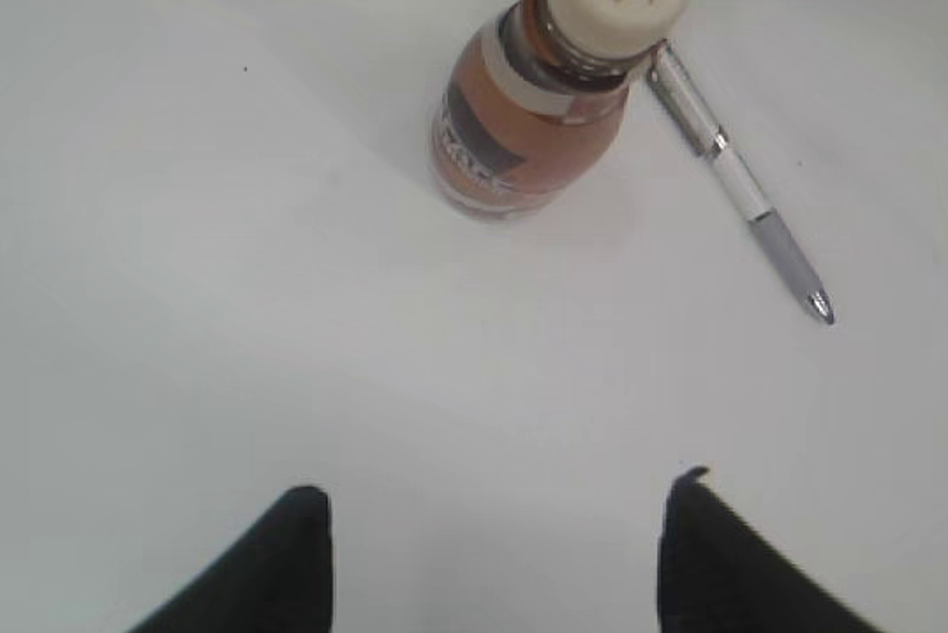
What is the distance that the fingertips are from the coffee bottle seen at (x=543, y=92)? Tell me briefly.
Measured at the fingertips, my distance to the coffee bottle seen at (x=543, y=92) is 149 mm.
